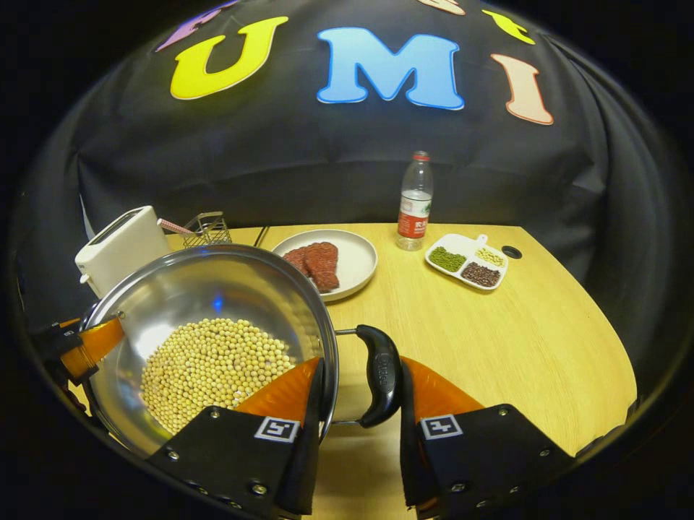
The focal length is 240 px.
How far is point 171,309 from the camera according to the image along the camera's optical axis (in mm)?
213

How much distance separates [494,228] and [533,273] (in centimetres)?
21.6

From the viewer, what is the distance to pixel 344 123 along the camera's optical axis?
17.13 inches

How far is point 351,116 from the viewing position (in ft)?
1.397

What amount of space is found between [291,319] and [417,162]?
0.367 meters

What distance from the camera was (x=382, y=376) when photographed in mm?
109

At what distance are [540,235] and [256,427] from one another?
0.850 metres

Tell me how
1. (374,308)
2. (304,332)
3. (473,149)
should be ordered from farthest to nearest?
(473,149) > (374,308) > (304,332)

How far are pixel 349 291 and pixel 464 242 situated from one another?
0.299 metres

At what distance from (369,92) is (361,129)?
0.357ft

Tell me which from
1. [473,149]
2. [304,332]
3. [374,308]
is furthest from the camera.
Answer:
[473,149]

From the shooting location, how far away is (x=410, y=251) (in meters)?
0.473

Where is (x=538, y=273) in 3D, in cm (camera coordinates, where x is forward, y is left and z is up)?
(38.3, -42.4, -3.0)

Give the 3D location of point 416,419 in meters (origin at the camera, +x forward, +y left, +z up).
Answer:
(0.067, -0.027, -0.071)

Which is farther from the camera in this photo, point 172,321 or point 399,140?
point 399,140

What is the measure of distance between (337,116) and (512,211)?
0.548 metres

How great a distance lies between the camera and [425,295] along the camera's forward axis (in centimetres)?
36.5

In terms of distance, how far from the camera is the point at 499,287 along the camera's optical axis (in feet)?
1.191

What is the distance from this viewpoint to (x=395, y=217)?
22.69 inches

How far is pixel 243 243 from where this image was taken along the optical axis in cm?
50.0

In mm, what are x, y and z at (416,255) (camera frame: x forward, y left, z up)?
(462, -143, 11)

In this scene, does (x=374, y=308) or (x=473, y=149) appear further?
(x=473, y=149)

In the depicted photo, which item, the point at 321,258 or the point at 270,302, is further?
the point at 321,258
